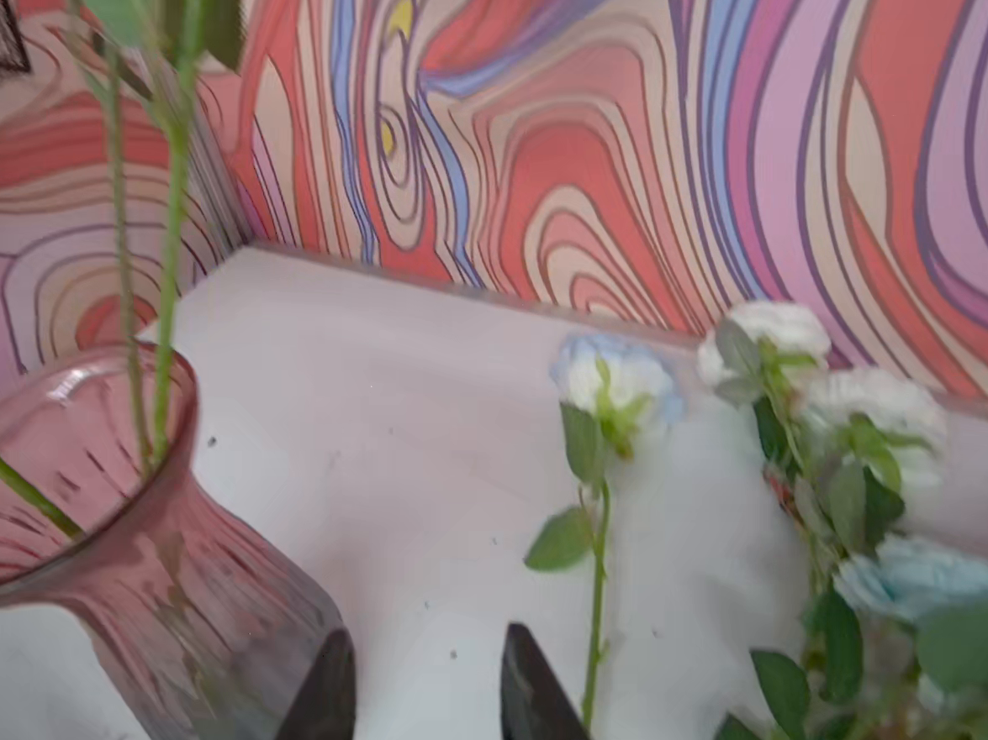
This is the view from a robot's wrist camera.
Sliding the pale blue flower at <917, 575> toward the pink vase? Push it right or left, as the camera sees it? left
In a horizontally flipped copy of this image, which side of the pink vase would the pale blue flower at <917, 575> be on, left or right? left
